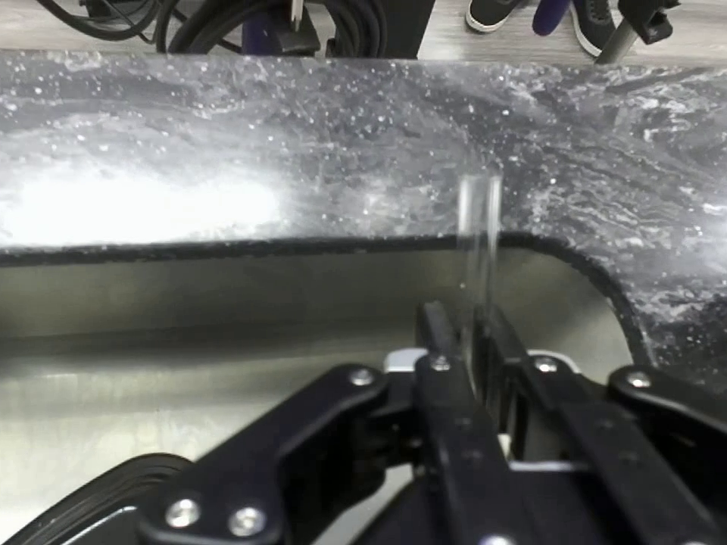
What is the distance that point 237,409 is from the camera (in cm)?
30.8

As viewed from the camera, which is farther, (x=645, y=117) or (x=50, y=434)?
(x=50, y=434)

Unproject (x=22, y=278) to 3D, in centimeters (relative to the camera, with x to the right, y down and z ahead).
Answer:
(-12.1, 0.2, 19.8)

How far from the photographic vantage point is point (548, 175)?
225 millimetres

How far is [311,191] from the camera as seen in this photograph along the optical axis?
8.13 inches

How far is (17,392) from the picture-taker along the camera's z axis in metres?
0.295

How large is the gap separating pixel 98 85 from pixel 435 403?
18.3cm

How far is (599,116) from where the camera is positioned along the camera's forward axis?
0.242 meters

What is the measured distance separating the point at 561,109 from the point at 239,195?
0.468 feet

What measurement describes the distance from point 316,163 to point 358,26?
204mm

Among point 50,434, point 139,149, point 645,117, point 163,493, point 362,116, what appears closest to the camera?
point 163,493

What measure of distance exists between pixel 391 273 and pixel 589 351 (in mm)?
87

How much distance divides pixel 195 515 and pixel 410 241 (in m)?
0.139

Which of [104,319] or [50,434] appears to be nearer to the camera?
[104,319]

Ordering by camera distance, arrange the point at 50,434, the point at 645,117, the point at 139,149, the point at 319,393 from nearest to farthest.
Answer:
1. the point at 319,393
2. the point at 139,149
3. the point at 645,117
4. the point at 50,434

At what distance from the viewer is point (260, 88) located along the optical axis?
0.222 meters

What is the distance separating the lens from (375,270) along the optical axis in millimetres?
226

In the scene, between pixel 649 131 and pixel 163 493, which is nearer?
pixel 163 493

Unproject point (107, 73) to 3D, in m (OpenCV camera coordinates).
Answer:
(-0.098, -0.077, 0.214)

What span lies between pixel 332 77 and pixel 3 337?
19.8 centimetres

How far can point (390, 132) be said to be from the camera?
0.728ft

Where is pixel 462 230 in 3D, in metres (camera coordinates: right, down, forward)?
(0.037, -0.016, 0.206)

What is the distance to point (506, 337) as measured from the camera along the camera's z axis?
145 millimetres
